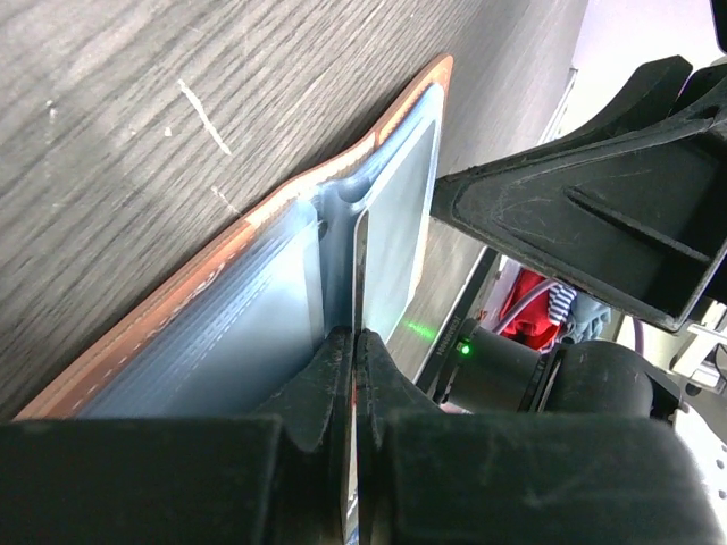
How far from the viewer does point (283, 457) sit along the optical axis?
37 mm

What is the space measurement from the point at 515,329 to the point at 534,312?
37 millimetres

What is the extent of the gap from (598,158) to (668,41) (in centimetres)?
34.0

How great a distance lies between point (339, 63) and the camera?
0.343ft

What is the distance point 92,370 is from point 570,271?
138 millimetres

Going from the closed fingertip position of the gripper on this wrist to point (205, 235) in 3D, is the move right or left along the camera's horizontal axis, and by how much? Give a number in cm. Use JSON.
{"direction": "left", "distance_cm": 2.4}

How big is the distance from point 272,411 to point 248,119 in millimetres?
51

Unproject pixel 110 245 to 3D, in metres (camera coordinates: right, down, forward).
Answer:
(-0.036, -0.004, 0.069)

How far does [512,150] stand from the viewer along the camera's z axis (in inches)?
13.02

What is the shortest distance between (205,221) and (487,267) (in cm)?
32.2

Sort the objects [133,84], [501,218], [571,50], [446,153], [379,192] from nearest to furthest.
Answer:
[133,84]
[379,192]
[501,218]
[446,153]
[571,50]

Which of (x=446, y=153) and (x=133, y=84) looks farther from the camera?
(x=446, y=153)

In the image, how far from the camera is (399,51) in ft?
0.419

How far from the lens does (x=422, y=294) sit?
0.832 ft

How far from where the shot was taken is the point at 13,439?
0.033 meters

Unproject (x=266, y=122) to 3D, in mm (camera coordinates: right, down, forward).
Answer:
(-18, -28, 90)

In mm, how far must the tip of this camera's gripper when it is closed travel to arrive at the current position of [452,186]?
60

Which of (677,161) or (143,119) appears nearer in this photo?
(143,119)

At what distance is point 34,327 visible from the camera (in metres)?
0.063

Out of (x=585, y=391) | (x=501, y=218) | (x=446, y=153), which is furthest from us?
(x=585, y=391)

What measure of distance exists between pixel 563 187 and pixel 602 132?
0.056m

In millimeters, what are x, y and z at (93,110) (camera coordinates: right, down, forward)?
(-33, -20, 60)

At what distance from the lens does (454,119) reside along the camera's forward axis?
193mm

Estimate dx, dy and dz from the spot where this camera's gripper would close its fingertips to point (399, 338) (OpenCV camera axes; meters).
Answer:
(0.022, 0.015, 0.098)

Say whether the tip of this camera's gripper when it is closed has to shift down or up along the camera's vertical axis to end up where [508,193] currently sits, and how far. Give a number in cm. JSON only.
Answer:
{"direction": "up", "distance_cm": 4.3}

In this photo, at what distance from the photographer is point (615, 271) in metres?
0.161

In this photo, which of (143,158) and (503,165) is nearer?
(143,158)
